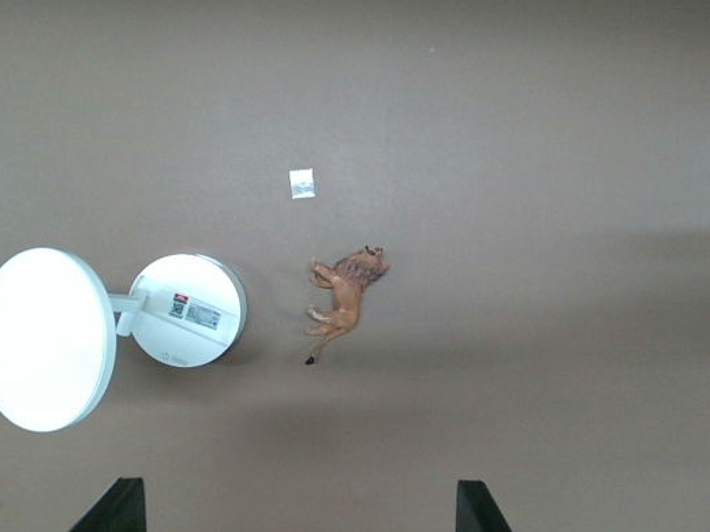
The segment joining the surface at (580, 254) and the surface at (310, 422) has a length of 346 mm.
From where the picture was taken, the surface at (100, 168) is about 558 mm away.
The vector from the surface at (221, 168) to the surface at (100, 168) has a length of 130 mm.
